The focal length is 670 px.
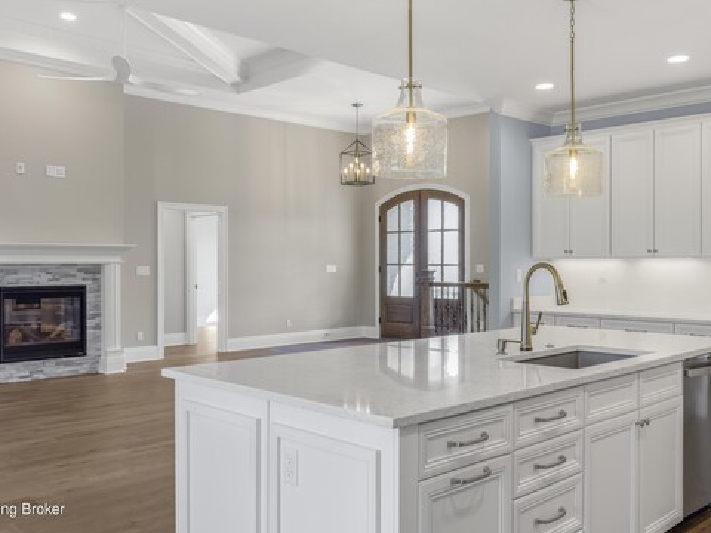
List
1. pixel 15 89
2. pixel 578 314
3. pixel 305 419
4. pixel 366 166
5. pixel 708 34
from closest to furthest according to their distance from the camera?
pixel 305 419 → pixel 708 34 → pixel 578 314 → pixel 15 89 → pixel 366 166

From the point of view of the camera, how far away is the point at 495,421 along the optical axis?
2167 mm

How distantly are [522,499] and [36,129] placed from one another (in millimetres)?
6669

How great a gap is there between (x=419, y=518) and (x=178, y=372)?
116 cm

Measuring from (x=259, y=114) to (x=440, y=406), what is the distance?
7.81 m

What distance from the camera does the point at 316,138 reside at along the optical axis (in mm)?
9885

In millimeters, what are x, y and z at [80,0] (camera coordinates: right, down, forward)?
(-2353, -2284, 5956)

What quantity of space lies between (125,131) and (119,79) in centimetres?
213

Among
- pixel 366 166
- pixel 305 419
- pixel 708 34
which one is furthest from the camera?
pixel 366 166

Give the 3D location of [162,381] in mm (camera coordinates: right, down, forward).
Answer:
(-1992, 1188, 7119)

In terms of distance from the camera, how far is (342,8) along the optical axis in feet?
13.3

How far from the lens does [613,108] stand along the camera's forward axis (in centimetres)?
614

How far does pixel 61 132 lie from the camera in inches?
291

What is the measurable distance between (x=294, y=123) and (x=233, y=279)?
237 cm

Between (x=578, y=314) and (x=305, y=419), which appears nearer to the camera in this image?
(x=305, y=419)

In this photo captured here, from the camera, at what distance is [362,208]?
34.6 feet

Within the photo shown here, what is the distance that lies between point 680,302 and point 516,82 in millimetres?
2382

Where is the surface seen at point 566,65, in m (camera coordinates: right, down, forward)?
(1.63, -1.55, 5.10)

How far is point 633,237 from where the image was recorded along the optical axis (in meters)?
5.77

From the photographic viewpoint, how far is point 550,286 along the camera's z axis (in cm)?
672

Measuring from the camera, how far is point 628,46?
181 inches

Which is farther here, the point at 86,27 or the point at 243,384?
the point at 86,27

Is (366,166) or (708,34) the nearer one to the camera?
(708,34)
